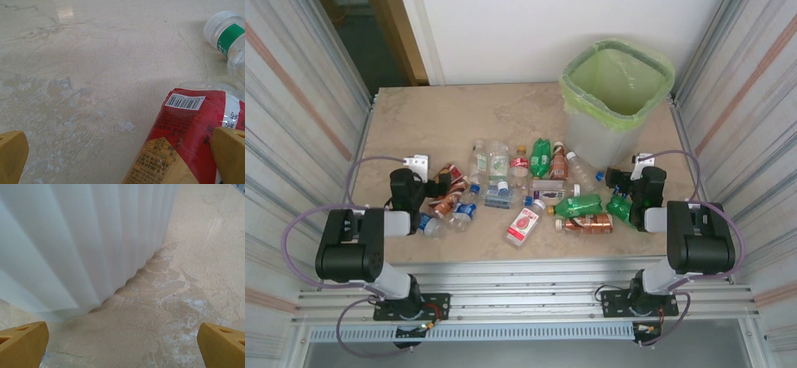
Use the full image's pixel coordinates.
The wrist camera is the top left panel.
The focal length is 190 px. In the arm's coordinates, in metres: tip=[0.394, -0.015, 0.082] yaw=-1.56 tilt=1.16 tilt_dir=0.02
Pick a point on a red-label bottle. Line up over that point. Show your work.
Red-label bottle: at (188, 141)
Spot straight below the gripper: (118, 168)
Gap right in the picture ≈ 0.036 m
Gap up in the picture ≈ -0.001 m
Picture right, in the arm's axes = (cos(yaw), sin(yaw)) = (cos(-1.56), sin(-1.56)) = (0.011, -1.000)
Picture up, in the arm's axes = (-sin(yaw), cos(yaw)) = (1.000, 0.011)
Move = gap right * picture right + gap up * picture up = 0.036 * (0.011, -1.000) + (-0.001) * (1.000, 0.011) = (-0.001, -0.036) m
New position = tip + move = (0.394, -0.015) + (-0.001, -0.036) = (0.393, -0.051) m
Length of the move = sqrt((-0.001)^2 + (-0.036)^2) = 0.036 m
Lined up before moving (within 0.02 m)? 0.036 >= 0.02, so no
